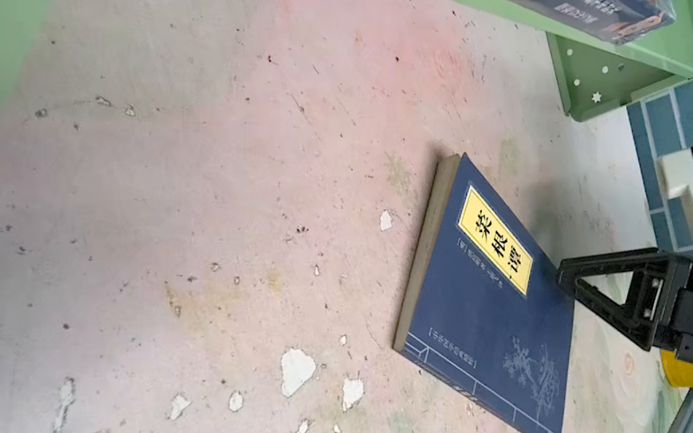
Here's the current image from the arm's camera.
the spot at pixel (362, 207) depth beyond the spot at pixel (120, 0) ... 60mm.
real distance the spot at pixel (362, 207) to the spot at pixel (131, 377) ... 140mm.
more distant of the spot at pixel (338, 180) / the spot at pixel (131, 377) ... The spot at pixel (338, 180).
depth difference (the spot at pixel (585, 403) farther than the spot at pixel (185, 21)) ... 174mm.
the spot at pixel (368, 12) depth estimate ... 322mm.
